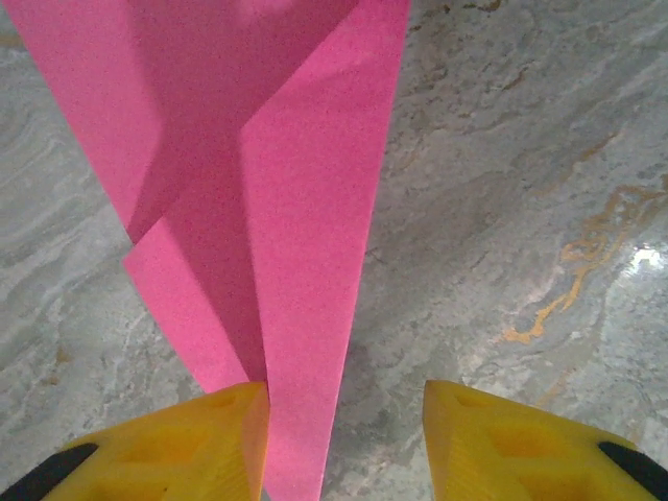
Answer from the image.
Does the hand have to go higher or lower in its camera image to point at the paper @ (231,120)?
up

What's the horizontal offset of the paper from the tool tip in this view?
left by 3cm

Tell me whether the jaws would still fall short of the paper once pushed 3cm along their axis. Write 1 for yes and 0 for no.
1

